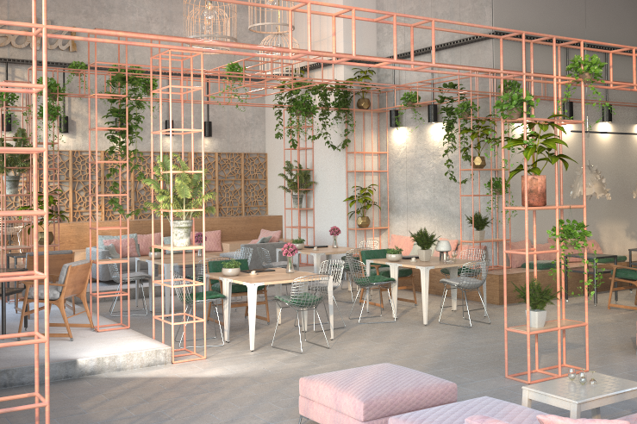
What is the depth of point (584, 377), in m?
5.889
